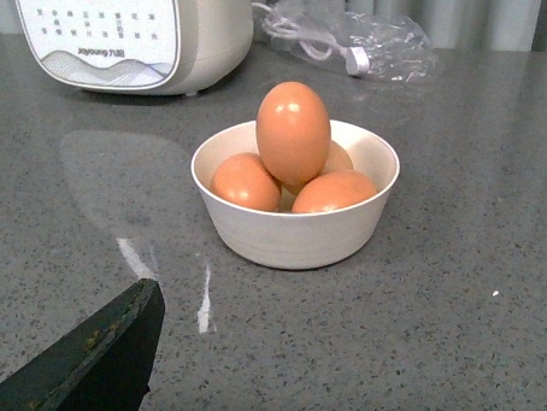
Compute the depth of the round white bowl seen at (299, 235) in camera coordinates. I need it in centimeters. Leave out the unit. 24.1
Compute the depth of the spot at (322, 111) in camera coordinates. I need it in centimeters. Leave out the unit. 26.1
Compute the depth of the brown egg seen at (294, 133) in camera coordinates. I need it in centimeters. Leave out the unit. 25.3
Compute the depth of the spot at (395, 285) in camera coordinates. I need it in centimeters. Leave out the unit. 25.4
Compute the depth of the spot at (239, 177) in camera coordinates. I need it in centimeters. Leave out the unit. 27.4
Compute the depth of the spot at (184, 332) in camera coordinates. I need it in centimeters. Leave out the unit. 23.4
